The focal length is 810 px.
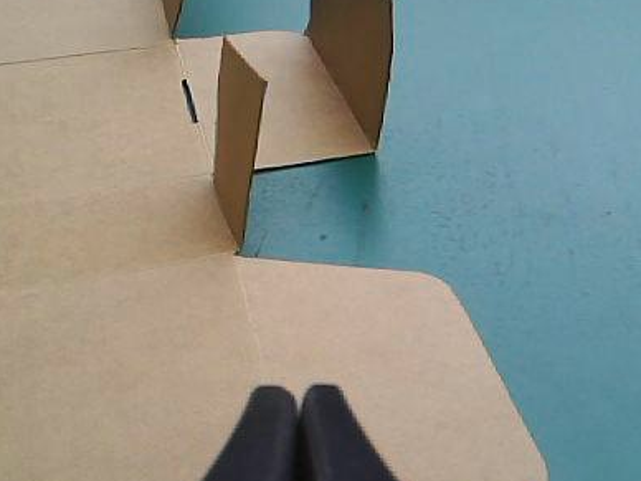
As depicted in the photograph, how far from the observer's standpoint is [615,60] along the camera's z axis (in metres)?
0.608

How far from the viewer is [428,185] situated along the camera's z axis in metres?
0.476

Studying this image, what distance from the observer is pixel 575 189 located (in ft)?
1.572

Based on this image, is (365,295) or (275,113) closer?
(365,295)

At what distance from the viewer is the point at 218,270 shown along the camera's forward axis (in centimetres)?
41.1

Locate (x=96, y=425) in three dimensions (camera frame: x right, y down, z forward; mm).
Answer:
(-92, 76, 333)

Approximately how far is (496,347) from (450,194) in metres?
0.120

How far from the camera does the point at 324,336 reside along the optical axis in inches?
14.84

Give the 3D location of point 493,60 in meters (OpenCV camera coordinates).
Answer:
(0.126, -0.132, 0.603)

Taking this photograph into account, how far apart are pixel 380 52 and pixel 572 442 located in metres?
0.244

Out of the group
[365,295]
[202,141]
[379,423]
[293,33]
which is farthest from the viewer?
[293,33]

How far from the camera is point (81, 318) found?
381mm

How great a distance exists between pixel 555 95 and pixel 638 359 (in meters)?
0.244

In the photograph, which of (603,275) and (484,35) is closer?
(603,275)

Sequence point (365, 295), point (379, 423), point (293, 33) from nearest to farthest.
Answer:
1. point (379, 423)
2. point (365, 295)
3. point (293, 33)

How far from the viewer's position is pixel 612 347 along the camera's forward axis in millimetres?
382

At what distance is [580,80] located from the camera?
22.97 inches

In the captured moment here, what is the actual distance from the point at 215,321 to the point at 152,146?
0.160 meters

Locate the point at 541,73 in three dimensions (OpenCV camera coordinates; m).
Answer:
(0.156, -0.119, 0.589)

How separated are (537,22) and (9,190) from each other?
1.408 feet

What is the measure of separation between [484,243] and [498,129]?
120mm

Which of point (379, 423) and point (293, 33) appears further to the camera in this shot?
point (293, 33)

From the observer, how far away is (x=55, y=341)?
36.9 cm
